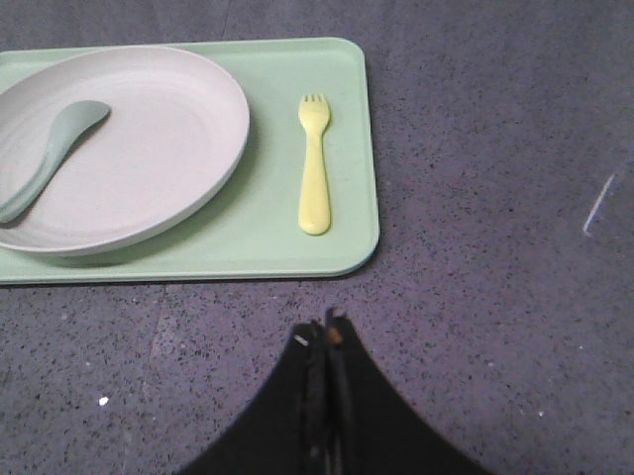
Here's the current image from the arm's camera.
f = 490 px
Query: Say how far the surface at (49,109) is from the surface at (200,72).
Result: My estimate is 13.3 cm.
Query: Quick one: how much further out is the surface at (200,72) than the surface at (190,330)?
Result: Close to 13.1 cm.
Query: Estimate the camera's range to the surface at (393,399).
Result: Roughly 7.9 cm from the viewpoint.
Query: Based on this photo, what's the distance between the surface at (289,68) and the surface at (450,340)?
Result: Straight line: 29.6 cm.
Query: Report the depth value at the surface at (261,76).
Result: The surface at (261,76) sits about 45.5 cm away.
Query: Kindly provide the distance between the surface at (190,330) and the surface at (261,76).
Result: Roughly 25.7 cm in a straight line.
